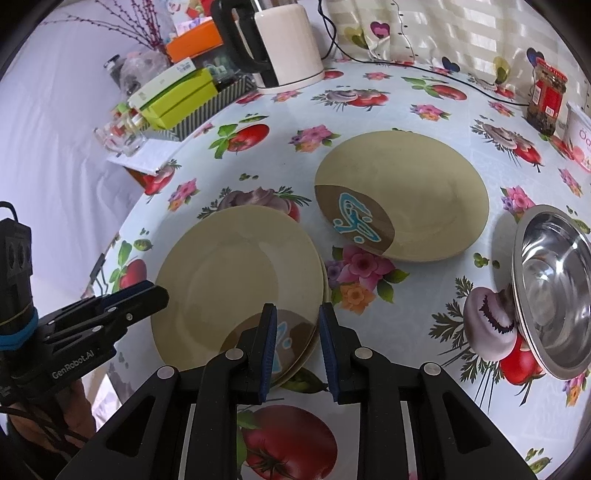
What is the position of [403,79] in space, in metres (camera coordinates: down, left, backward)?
(-0.315, -0.199, -0.292)

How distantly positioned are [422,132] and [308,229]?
0.184 meters

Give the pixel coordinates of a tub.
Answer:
[580, 137]

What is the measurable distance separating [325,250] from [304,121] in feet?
0.662

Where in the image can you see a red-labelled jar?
(549, 96)

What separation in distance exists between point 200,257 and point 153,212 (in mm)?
165

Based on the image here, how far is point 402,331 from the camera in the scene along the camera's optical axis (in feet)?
0.420

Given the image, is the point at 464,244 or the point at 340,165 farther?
the point at 340,165

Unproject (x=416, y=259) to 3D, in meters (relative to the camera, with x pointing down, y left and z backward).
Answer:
(0.005, -0.076, -0.128)

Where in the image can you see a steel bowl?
[554, 292]

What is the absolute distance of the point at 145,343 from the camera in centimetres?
17.9

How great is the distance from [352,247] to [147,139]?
2.148 feet

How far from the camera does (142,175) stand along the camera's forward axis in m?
0.809

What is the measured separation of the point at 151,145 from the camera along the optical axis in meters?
0.450

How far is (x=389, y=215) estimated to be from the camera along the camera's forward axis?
160 mm

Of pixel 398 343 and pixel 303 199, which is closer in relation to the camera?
pixel 398 343

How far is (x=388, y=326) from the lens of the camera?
0.434 feet

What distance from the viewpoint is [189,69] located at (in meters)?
0.313

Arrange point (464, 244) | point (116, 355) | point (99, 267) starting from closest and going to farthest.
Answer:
point (464, 244) < point (116, 355) < point (99, 267)

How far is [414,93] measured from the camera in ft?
0.847

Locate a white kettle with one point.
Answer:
(284, 41)
